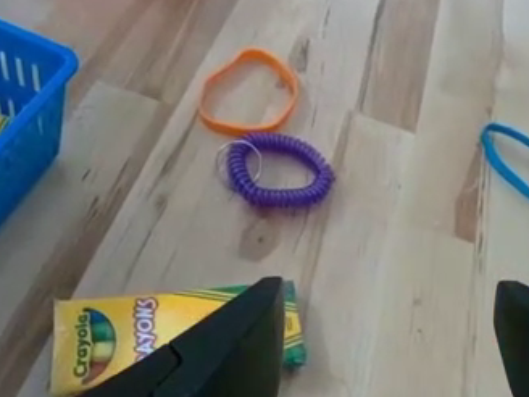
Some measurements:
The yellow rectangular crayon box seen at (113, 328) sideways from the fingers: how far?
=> Approximately 3.8 inches left.
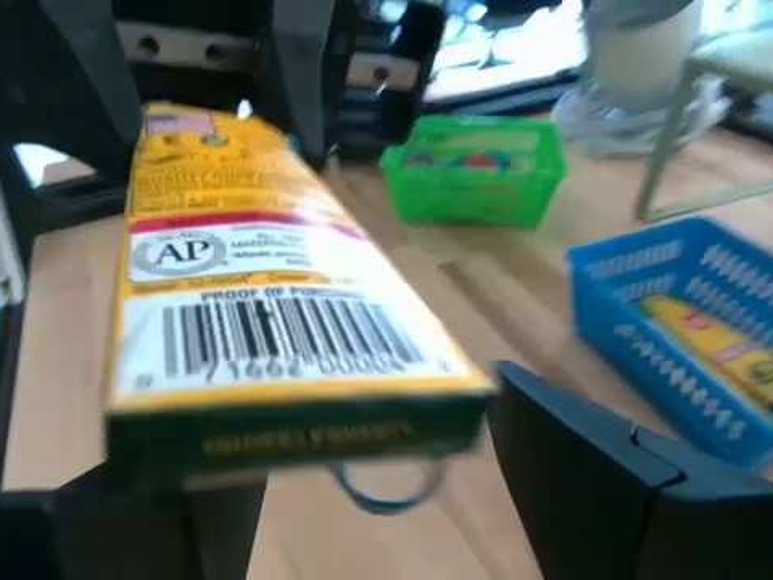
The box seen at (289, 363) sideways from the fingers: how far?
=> Approximately 0.6 inches left.
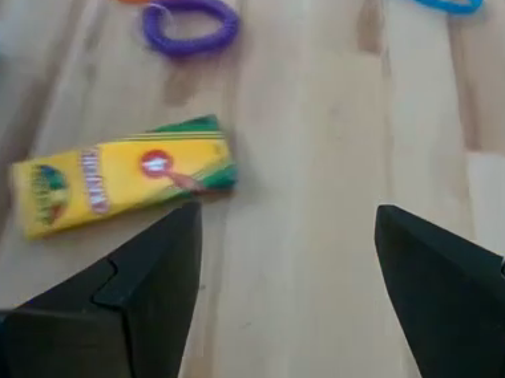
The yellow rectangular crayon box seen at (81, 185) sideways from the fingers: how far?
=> Approximately 3.3 inches left.
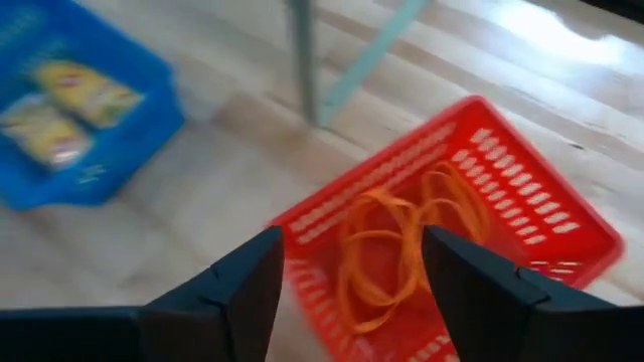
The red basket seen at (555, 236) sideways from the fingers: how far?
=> Approximately 4.8 inches right.
